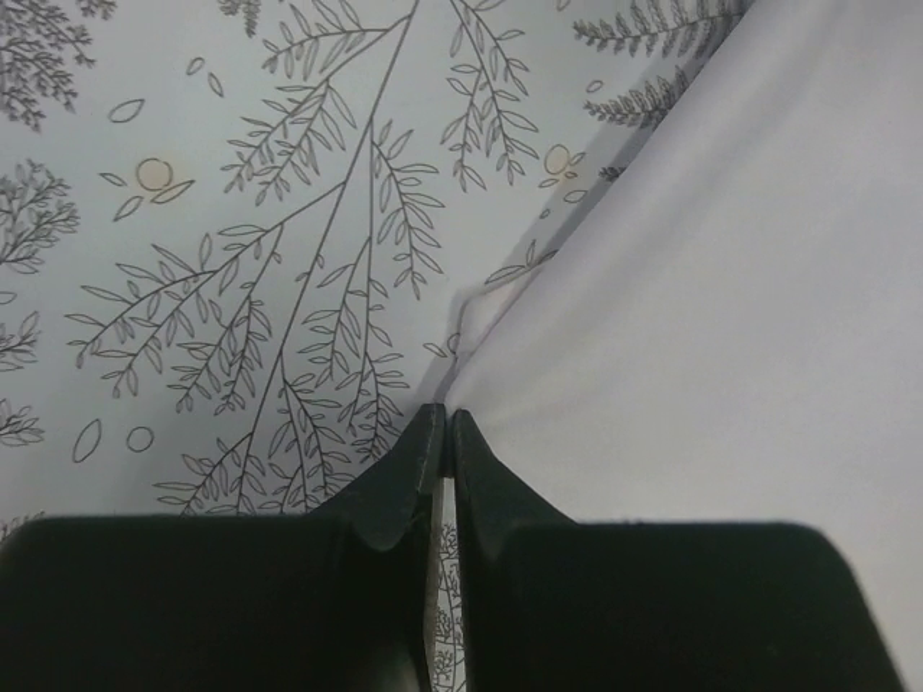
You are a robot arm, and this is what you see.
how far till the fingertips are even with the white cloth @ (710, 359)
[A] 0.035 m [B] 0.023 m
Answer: [B] 0.023 m
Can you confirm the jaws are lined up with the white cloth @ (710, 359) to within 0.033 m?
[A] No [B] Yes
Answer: [A] No
